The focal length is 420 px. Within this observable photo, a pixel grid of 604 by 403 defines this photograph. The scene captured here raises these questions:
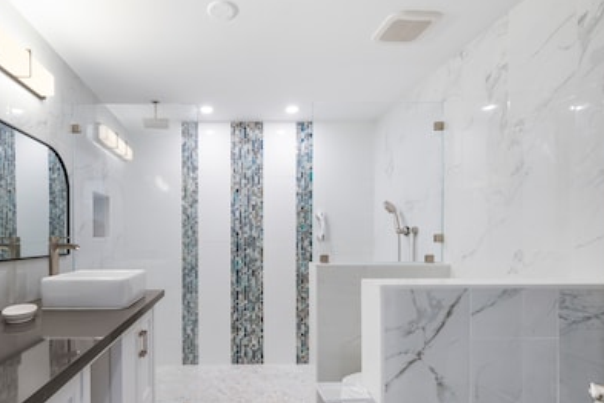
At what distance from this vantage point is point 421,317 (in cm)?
150

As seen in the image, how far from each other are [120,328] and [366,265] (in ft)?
5.61

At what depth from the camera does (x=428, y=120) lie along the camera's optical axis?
9.82 ft

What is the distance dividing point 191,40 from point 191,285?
1563 mm

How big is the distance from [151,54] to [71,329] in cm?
167

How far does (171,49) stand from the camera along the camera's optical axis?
233cm

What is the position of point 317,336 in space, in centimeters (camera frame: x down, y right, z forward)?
(83, 8, 258)

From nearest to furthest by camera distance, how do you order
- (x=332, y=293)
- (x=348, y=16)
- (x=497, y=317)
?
(x=497, y=317)
(x=348, y=16)
(x=332, y=293)

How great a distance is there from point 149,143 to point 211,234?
75cm

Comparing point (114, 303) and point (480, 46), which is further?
point (480, 46)

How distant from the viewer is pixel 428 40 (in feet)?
8.32

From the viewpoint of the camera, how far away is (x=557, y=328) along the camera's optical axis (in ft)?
5.19

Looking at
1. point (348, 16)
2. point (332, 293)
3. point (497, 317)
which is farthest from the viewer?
point (332, 293)

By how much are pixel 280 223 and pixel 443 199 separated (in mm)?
1112

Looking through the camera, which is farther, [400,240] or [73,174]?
[400,240]

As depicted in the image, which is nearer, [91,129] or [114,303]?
[114,303]

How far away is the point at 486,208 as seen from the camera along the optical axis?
7.99 feet

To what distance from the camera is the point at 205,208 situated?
288 centimetres

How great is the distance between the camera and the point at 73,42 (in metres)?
2.17

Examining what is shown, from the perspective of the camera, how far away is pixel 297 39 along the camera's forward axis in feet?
7.72

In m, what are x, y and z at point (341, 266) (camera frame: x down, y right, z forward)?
(0.42, 0.23, 2.68)

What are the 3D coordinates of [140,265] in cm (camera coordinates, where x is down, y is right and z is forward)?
(42, -107, 262)

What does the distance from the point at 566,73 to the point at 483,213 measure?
2.49ft
